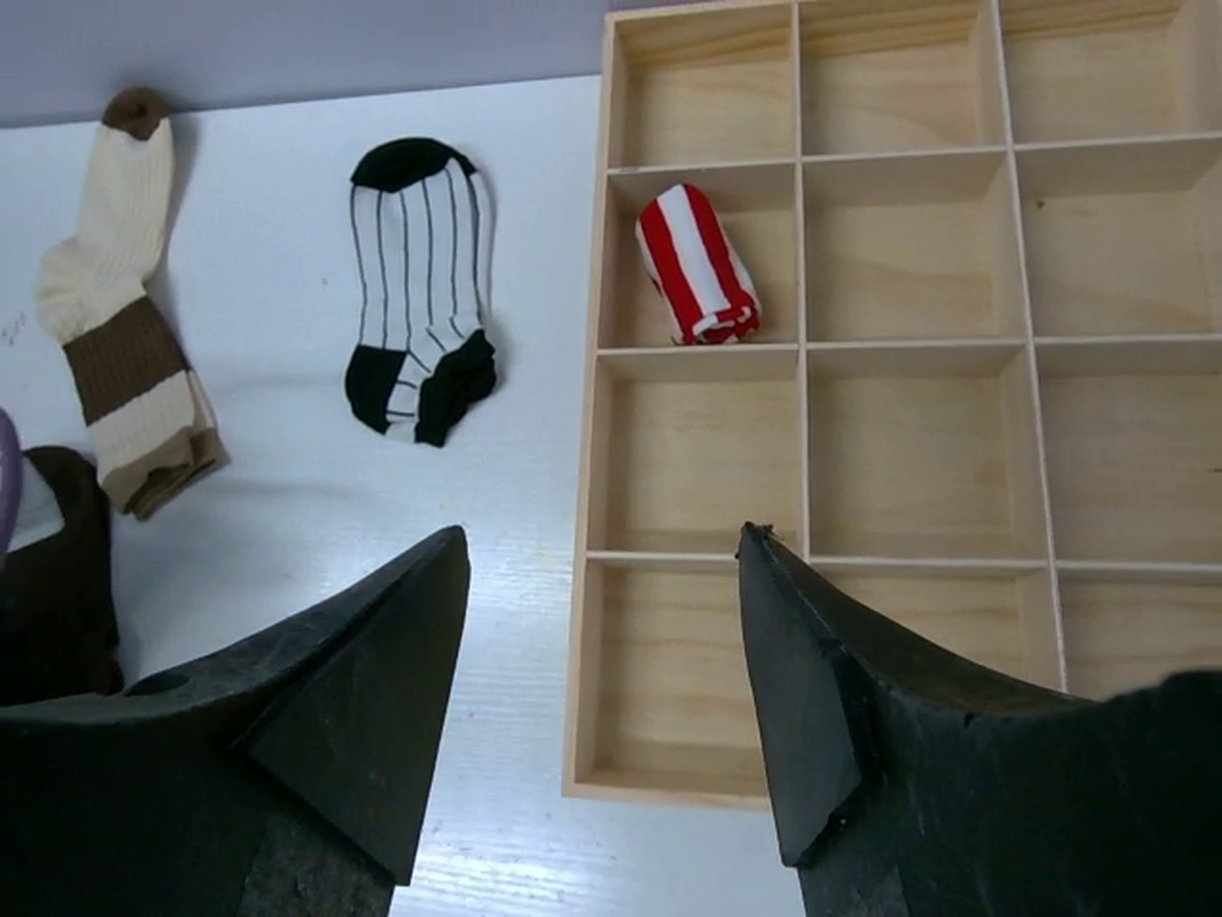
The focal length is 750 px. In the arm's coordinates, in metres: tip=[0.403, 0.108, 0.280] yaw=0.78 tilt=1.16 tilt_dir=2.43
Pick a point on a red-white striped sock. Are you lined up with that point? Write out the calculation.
Red-white striped sock: at (694, 266)
Going straight down, the gripper lands at: (713, 622)
Error right in the image ≈ -0.002 m
Error up in the image ≈ 0.183 m
Image right, in the arm's axes = (cos(yaw), sin(yaw)) = (cos(0.78), sin(0.78)) = (0.711, 0.703)
Image up, in the arm's axes = (-sin(yaw), cos(yaw)) = (-0.703, 0.711)
Move = error right * image right + error up * image up = -0.002 * (0.711, 0.703) + 0.183 * (-0.703, 0.711) = (-0.130, 0.129) m
Target = tip + move = (0.403, 0.108) + (-0.130, 0.129) = (0.273, 0.237) m
Distance to move = sqrt((-0.130)^2 + 0.129^2) = 0.183 m
Lined up (within 0.02 m)? 0.183 >= 0.02, so no
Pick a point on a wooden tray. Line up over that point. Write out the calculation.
Wooden tray: at (965, 195)
Going straight down, the gripper lands at: (713, 622)
Error right in the image ≈ 0.151 m
Error up in the image ≈ 0.237 m
Image right, in the arm's axes = (cos(yaw), sin(yaw)) = (cos(0.78), sin(0.78)) = (0.711, 0.703)
Image up, in the arm's axes = (-sin(yaw), cos(yaw)) = (-0.703, 0.711)
Move = error right * image right + error up * image up = 0.151 * (0.711, 0.703) + 0.237 * (-0.703, 0.711) = (-0.059, 0.275) m
Target = tip + move = (0.403, 0.108) + (-0.059, 0.275) = (0.344, 0.383) m
Distance to move = sqrt((-0.059)^2 + 0.275^2) = 0.281 m
Lined up before moving (within 0.02 m)? 0.281 >= 0.02, so no
